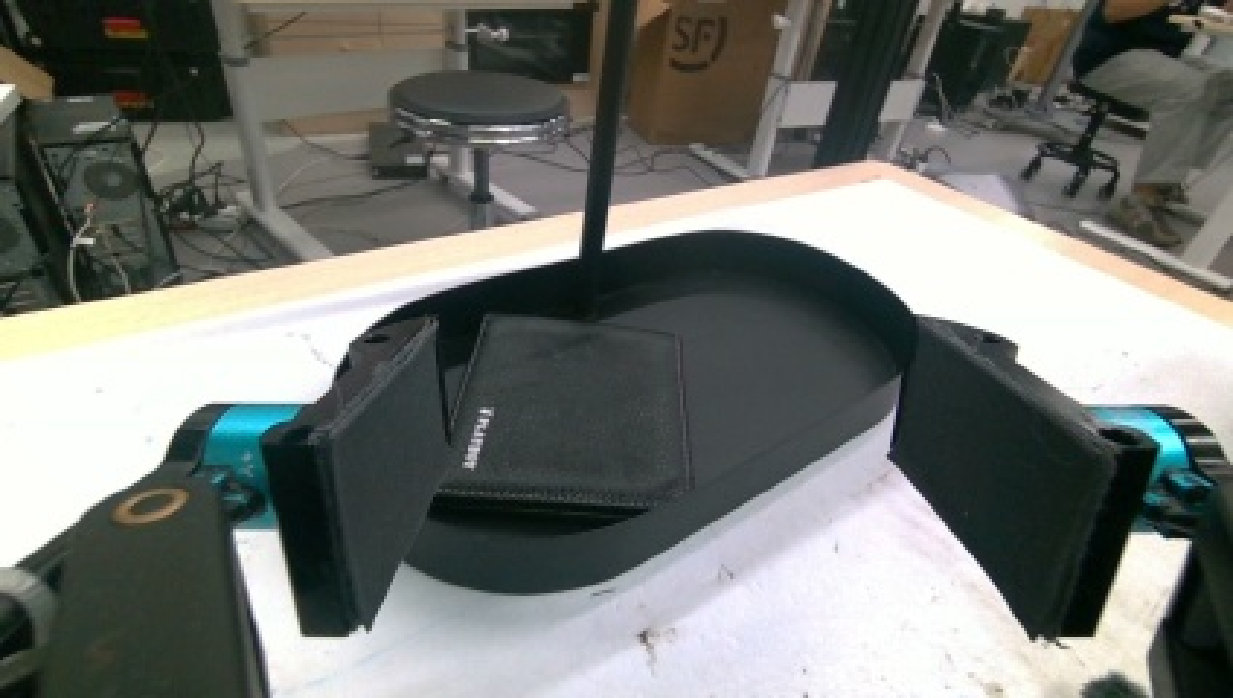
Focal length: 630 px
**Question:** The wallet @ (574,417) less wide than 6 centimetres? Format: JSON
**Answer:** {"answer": false}

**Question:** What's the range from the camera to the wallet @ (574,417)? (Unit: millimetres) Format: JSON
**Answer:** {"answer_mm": 261}

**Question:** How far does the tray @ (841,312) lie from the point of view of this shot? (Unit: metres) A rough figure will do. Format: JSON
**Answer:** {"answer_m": 0.37}

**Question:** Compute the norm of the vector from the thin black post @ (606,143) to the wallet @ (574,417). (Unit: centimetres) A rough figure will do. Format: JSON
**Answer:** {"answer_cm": 13}

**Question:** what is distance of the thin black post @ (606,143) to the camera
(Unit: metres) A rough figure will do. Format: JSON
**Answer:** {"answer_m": 0.29}

